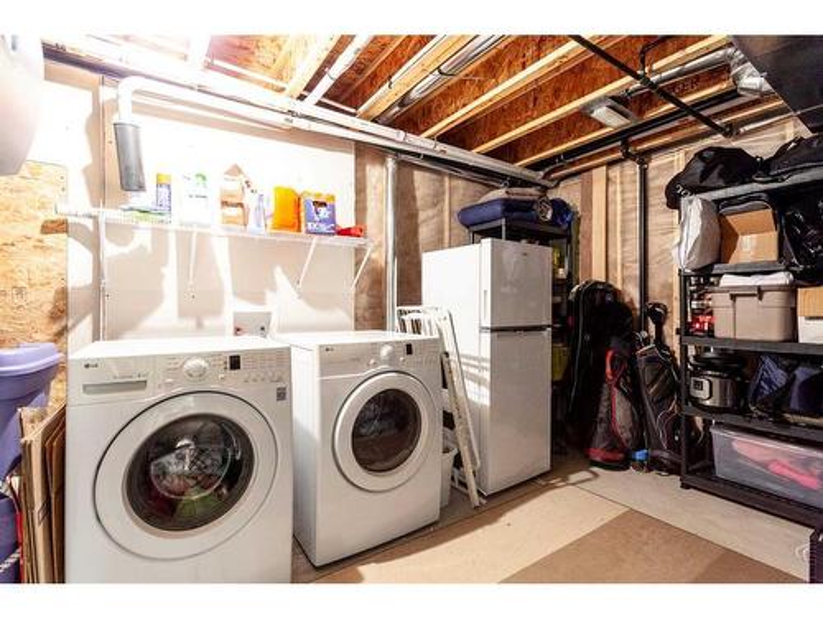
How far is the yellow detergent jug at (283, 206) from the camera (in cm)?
235.2
